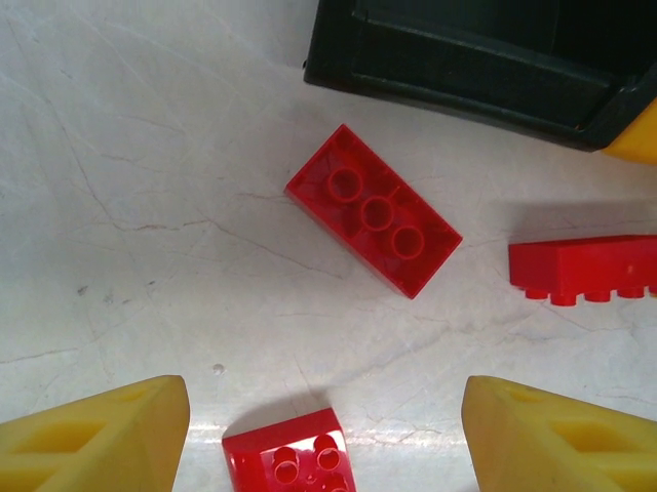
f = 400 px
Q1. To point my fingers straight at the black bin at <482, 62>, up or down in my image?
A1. The answer is up.

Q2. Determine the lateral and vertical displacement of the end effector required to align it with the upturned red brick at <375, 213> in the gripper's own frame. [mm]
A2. That's 19 mm to the right and 17 mm up.

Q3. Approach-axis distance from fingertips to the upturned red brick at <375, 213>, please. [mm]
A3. Still 75 mm.

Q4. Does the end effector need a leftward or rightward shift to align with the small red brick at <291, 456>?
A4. Hmm, left.

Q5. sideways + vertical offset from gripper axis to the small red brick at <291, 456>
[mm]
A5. The sideways and vertical offset from the gripper's axis to the small red brick at <291, 456> is 12 mm to the left and 62 mm down.

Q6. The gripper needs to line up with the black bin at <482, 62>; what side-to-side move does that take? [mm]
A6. 53 mm to the right, roughly.

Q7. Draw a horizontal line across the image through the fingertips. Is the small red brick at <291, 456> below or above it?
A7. In the image, the small red brick at <291, 456> is below the fingertips.

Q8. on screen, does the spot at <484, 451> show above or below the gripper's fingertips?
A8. In the shot, the spot at <484, 451> is below the gripper's fingertips.

